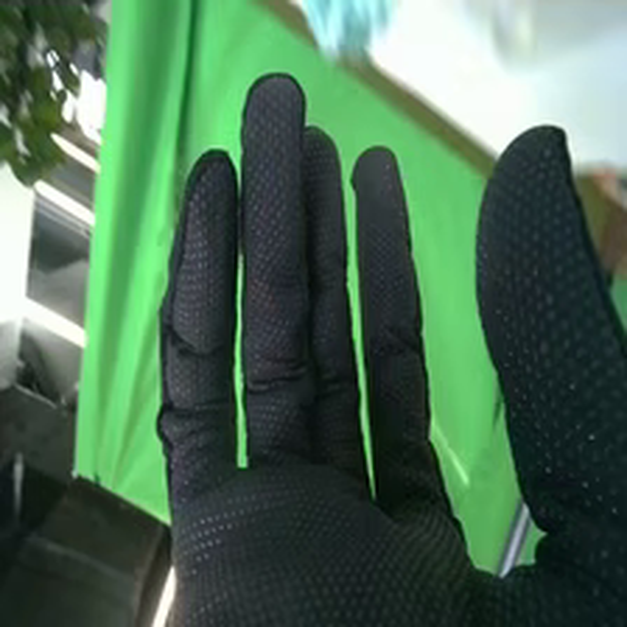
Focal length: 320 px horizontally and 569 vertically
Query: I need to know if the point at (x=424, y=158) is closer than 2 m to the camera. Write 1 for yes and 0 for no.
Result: 1
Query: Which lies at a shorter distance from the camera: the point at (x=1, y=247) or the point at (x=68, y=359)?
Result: point at (x=1, y=247)
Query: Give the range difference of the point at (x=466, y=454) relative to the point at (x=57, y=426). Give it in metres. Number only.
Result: -1.13
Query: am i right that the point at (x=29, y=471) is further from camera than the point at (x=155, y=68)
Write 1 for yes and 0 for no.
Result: 1
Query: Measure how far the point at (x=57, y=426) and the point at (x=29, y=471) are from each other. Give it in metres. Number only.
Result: 0.28
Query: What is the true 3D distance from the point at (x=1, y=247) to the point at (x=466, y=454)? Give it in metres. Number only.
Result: 3.42
